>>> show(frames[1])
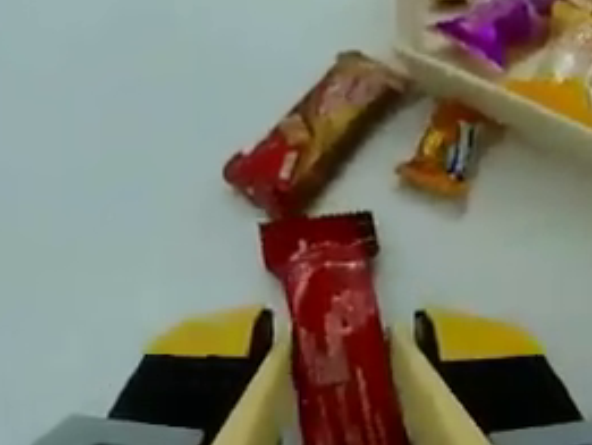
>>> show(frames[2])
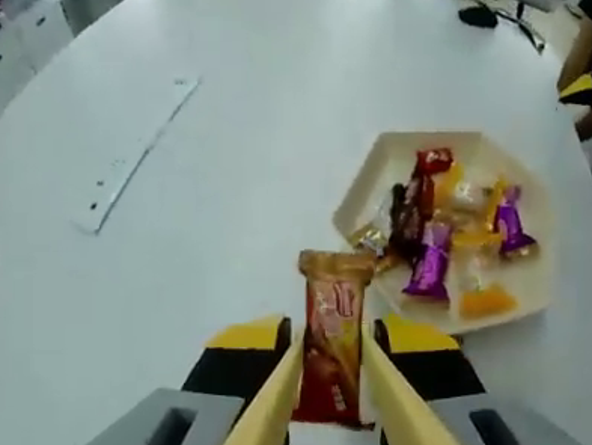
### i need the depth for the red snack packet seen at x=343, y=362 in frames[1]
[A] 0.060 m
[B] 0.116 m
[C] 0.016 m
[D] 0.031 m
B

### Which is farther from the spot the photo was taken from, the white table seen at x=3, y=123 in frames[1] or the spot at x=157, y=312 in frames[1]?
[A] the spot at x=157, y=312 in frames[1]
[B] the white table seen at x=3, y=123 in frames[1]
B

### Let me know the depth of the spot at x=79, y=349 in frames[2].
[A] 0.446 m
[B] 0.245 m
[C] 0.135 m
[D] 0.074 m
B

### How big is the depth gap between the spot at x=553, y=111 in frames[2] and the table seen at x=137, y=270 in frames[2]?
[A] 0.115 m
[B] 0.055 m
B

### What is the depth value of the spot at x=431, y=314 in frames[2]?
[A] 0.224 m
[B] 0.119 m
A

